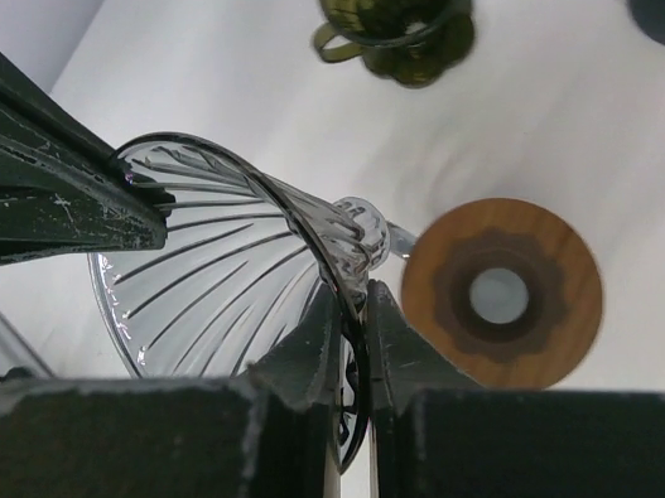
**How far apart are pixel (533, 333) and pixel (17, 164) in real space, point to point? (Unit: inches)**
8.5 inches

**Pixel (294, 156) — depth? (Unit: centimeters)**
41.4 centimeters

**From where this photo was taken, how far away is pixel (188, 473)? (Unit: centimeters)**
3.2 centimeters

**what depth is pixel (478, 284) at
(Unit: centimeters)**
25.9 centimeters

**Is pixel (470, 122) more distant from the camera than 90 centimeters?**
No

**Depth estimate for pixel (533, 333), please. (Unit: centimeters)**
23.5 centimeters

